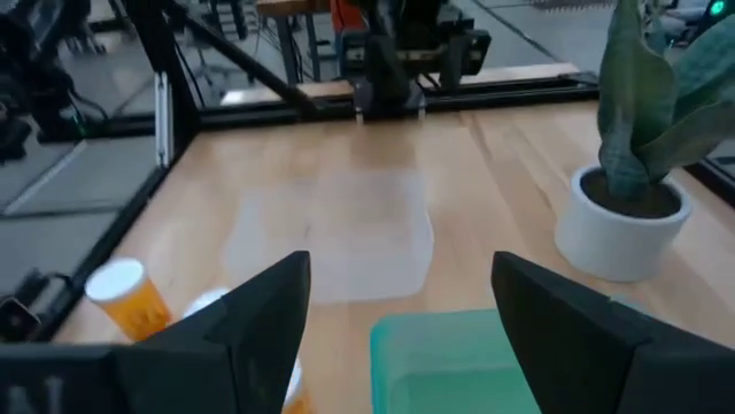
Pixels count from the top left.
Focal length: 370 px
How much farther forward along the gripper's pointing direction is the white cap at 116,280 than the fingertips?
1) 170 millimeters
2) 257 millimeters
Answer:
1
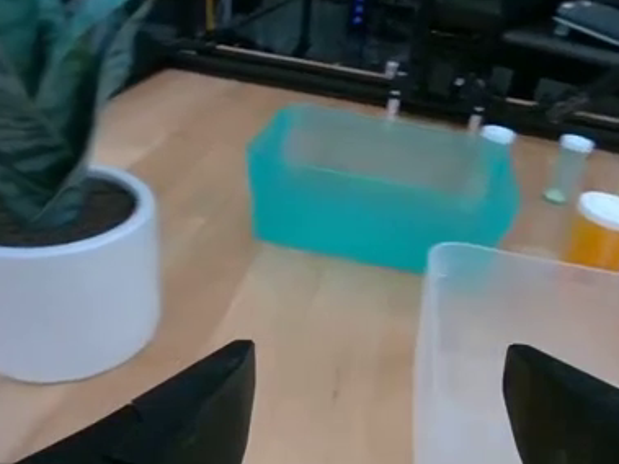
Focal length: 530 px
How much farther forward along the gripper's pointing direction is the teal bin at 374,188 than the fingertips?
1) 120 millimeters
2) 254 millimeters
3) 27 millimeters
4) 57 millimeters
Answer:
2
